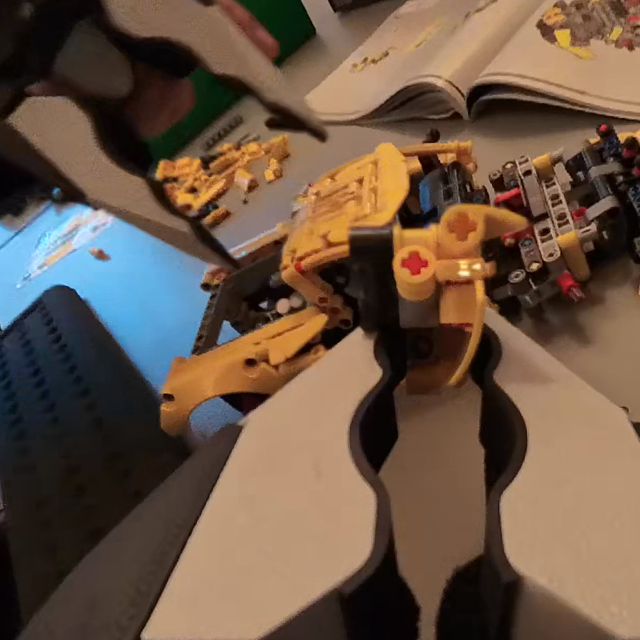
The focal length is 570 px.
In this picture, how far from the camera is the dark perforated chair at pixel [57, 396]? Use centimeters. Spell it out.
forty-two centimetres
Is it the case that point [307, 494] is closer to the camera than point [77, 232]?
yes
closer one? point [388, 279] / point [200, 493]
point [200, 493]
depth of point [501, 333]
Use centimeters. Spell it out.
eleven centimetres
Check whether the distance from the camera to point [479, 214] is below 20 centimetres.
yes
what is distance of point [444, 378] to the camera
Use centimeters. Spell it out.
eleven centimetres
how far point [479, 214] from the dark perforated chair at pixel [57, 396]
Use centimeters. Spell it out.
thirty-nine centimetres
